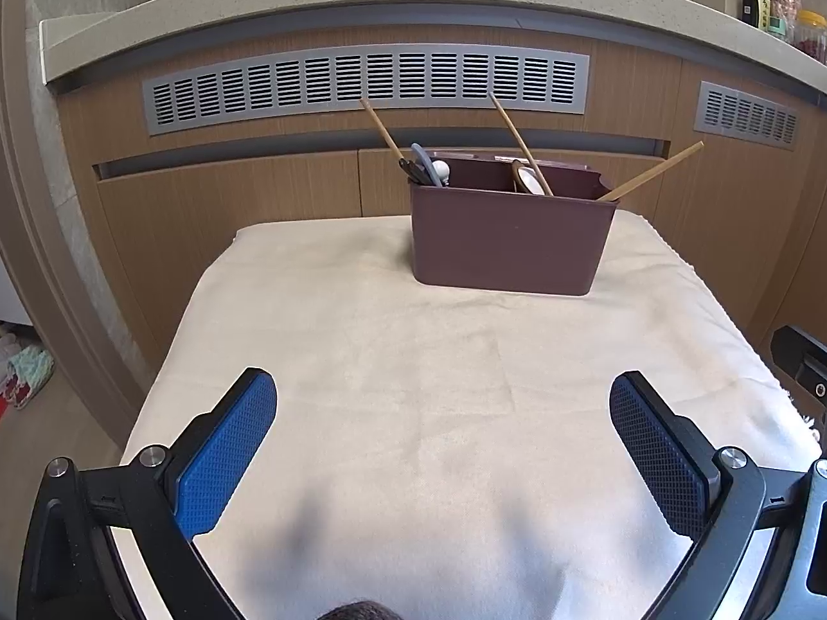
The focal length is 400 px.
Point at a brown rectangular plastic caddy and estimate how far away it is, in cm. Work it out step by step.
Location: (477, 235)
Edges: (411, 216), (607, 233)
Size in the image = √((607 - 411)² + (233 - 216)²) = 197 px
Actual size ≈ 17.8 cm
Distance from the camera = focal length × actual size / size in the image = 400 × 17.8 / 197 = 36.1 cm
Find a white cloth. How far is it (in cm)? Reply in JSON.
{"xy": [441, 467], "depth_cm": 22.3}
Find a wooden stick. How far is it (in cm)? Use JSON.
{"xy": [634, 183], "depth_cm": 30.1}
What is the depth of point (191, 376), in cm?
27.0
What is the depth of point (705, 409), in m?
0.241
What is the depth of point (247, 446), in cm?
9.0
